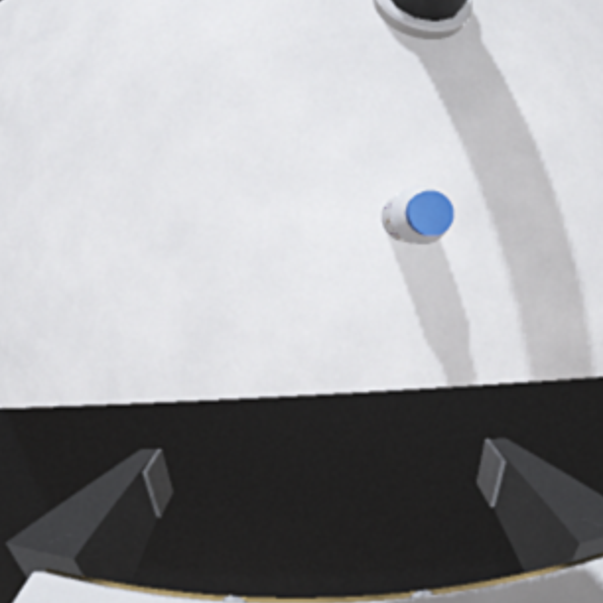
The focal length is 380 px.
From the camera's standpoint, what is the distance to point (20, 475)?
1188 mm

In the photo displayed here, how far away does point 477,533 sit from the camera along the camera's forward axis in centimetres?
106.3

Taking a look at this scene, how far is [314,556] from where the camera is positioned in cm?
112.9

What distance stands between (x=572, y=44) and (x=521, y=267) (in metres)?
0.259

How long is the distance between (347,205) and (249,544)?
125.7 centimetres

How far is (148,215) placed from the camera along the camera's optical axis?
0.336 m

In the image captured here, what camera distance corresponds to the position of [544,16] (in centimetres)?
26.5

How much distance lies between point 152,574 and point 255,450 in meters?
0.861

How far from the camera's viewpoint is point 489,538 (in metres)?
1.065

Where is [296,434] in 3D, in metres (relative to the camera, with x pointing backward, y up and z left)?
(-1.041, -0.377, 0.016)

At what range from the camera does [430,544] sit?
3.558ft

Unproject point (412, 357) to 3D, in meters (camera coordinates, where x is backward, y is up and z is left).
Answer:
(-0.341, -0.050, -0.103)

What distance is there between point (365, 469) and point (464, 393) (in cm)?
37.3

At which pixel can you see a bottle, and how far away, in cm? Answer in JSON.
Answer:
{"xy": [420, 215], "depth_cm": 23.1}

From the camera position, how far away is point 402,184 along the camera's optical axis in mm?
314
